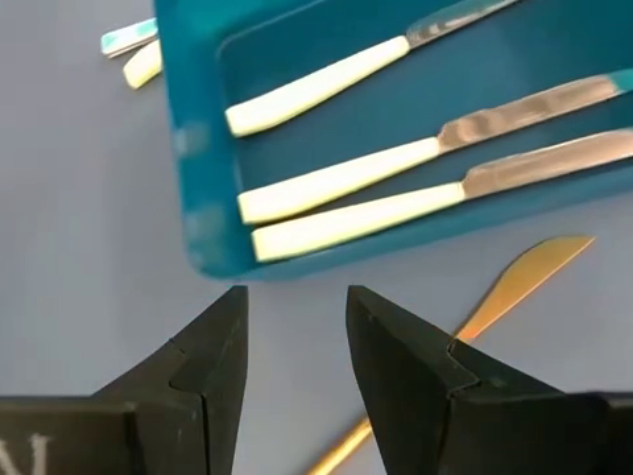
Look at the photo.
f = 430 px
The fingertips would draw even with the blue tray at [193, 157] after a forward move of 12.3 cm.
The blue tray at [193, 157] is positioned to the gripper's left.
